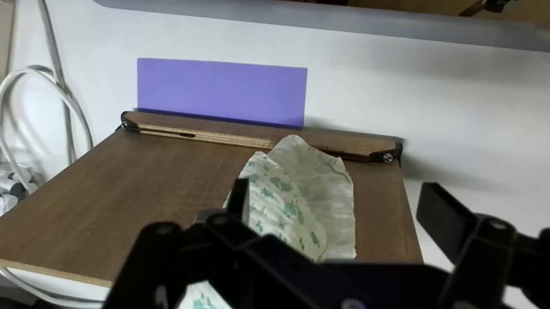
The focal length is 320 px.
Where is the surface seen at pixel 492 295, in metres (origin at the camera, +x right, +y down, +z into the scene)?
(0.051, 0.033, 0.074)

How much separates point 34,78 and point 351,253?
0.55m

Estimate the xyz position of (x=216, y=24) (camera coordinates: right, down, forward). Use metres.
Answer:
(-0.085, -0.186, 0.445)

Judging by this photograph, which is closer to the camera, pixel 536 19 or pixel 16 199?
pixel 536 19

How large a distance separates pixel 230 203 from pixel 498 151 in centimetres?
43.1

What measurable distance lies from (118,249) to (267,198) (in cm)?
13.7

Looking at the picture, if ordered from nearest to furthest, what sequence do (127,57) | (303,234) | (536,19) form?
(303,234), (536,19), (127,57)

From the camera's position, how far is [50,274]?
26.1 centimetres

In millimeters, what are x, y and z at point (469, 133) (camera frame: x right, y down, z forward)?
(258, -31, 423)

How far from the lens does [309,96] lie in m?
0.45

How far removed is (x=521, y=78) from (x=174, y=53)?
0.47 m

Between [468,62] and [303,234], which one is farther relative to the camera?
[468,62]

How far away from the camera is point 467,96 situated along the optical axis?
1.359 feet

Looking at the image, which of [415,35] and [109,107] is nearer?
[415,35]

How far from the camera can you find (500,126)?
0.42 m

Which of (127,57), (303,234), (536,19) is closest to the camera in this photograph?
(303,234)

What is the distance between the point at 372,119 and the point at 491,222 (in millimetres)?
335

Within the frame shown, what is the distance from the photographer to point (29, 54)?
1.630 feet

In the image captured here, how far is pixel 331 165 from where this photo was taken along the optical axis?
38.0cm

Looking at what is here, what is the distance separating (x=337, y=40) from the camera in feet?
1.39

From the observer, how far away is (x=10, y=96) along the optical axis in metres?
0.52

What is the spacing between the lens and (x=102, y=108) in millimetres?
497

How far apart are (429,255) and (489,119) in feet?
0.69
